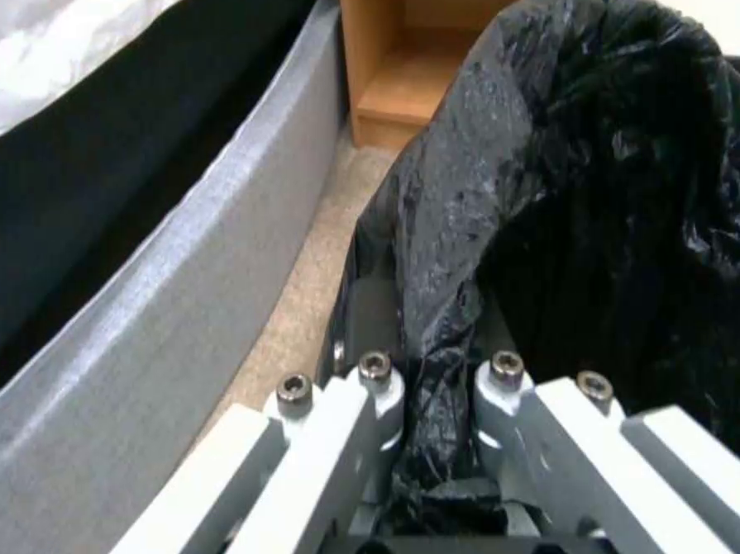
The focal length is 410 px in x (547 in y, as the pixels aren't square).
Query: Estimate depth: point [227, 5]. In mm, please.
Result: About 480 millimetres
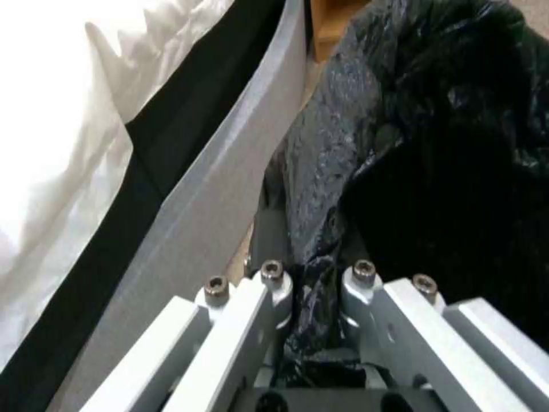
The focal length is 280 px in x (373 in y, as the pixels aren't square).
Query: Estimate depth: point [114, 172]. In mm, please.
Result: About 315 millimetres
